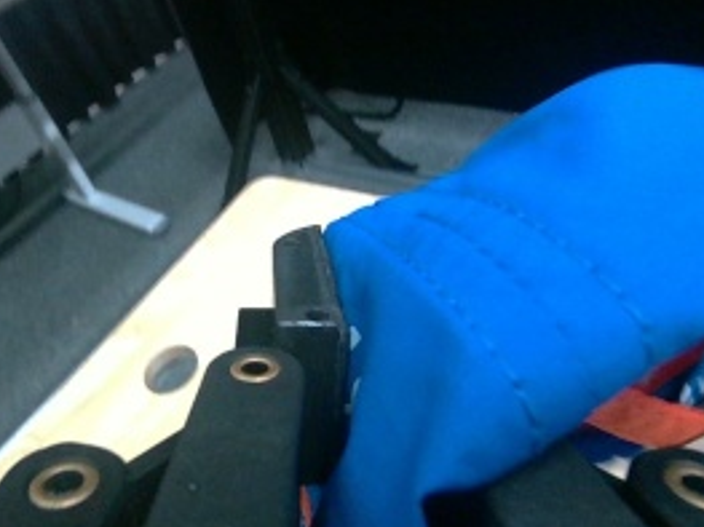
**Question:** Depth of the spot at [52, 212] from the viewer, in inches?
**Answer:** Somewhere near 73.4 inches.

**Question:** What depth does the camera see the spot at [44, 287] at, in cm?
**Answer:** I'd estimate 158.5 centimetres.

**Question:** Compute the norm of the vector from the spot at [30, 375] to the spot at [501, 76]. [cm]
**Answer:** It's about 143.3 centimetres.

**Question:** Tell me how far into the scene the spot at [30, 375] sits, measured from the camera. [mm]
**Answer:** About 1345 millimetres from the camera.

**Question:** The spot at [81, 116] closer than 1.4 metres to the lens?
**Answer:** no

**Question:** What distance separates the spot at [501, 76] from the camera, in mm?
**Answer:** Approximately 1589 millimetres.

